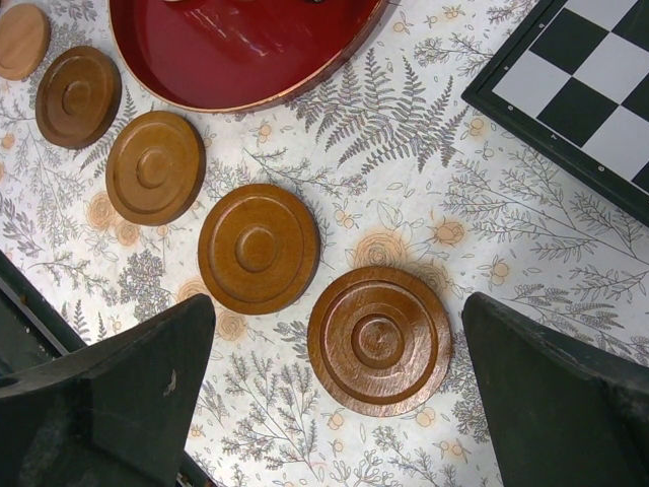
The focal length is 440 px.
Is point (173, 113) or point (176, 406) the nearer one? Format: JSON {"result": "point (176, 406)"}
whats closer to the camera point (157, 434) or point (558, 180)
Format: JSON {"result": "point (157, 434)"}
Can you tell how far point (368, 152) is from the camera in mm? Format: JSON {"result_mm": 351}
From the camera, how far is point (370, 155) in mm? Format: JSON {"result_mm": 350}
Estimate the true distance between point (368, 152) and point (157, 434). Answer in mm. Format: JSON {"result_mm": 283}
